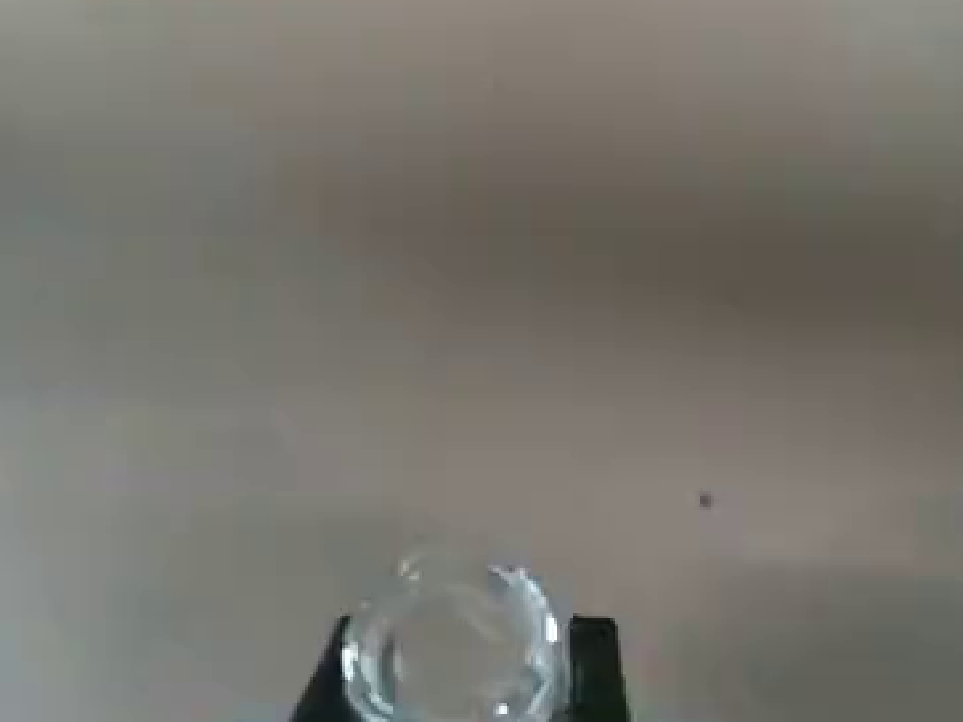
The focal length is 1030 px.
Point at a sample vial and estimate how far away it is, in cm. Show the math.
Position in the image: (452, 667)
Edges: (340, 668), (569, 668)
Size in pixels = 569 − 340 = 229 px
Physical size ≈ 2.9 cm
Depth = focal length × physical size ÷ size in pixels = 1030 × 2.9 ÷ 229 = 13.0 cm
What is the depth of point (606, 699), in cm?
12.3
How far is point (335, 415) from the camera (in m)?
0.269
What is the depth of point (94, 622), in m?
0.251
